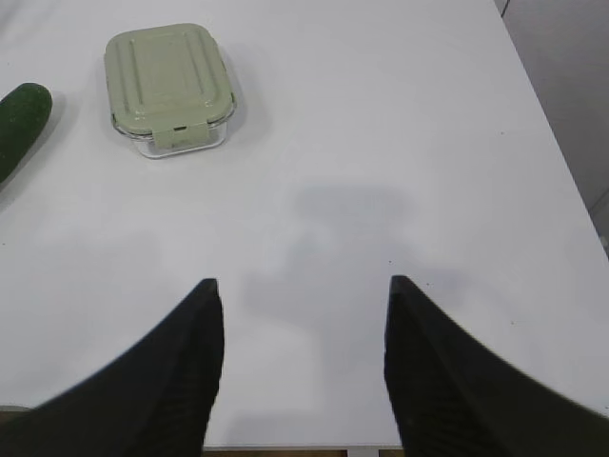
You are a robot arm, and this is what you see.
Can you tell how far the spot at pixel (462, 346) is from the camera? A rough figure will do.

3 in

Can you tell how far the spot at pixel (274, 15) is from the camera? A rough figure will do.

22 in

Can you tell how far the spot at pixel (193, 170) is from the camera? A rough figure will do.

17 in

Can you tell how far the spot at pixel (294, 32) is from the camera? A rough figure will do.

22 in

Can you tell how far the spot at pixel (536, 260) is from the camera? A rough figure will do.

15 in

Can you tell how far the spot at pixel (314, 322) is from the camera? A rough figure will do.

14 in

